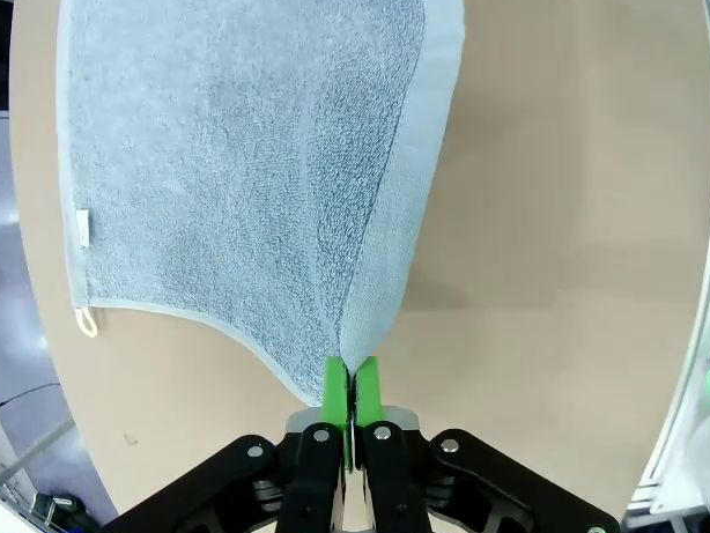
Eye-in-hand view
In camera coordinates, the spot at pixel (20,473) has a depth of 95.9 in.
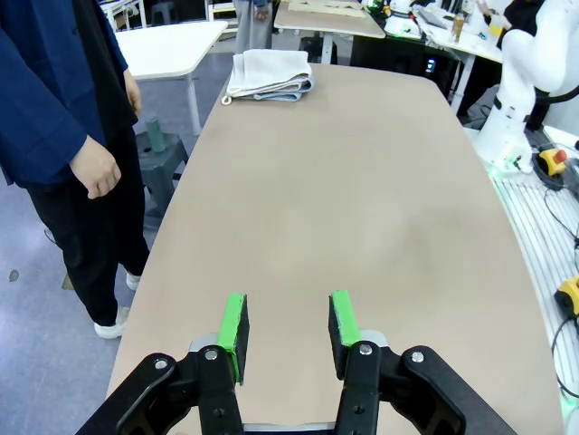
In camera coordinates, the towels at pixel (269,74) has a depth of 29.1 in.
